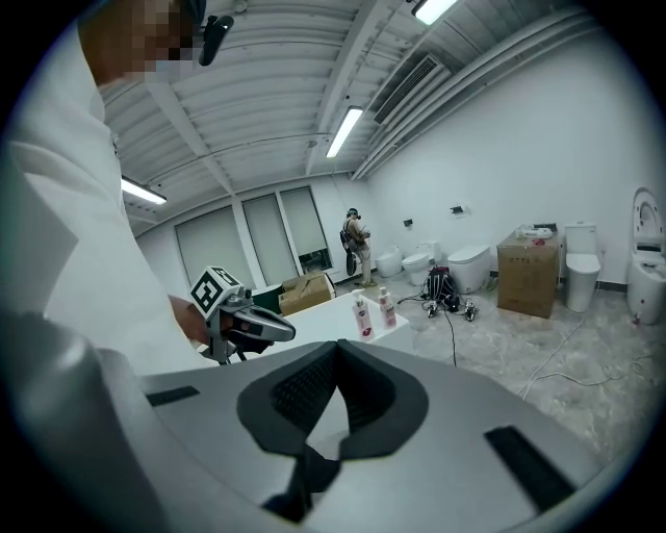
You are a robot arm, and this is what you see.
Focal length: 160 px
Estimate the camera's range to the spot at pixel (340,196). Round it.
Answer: roughly 3.7 m
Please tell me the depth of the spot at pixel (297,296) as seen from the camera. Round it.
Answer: roughly 2.2 m
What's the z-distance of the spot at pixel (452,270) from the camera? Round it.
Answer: roughly 1.7 m
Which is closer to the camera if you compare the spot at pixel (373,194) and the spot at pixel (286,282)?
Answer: the spot at pixel (286,282)
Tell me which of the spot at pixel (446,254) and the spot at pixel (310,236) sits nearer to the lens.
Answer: the spot at pixel (446,254)
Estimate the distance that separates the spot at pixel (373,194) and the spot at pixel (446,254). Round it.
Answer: roughly 2.4 m
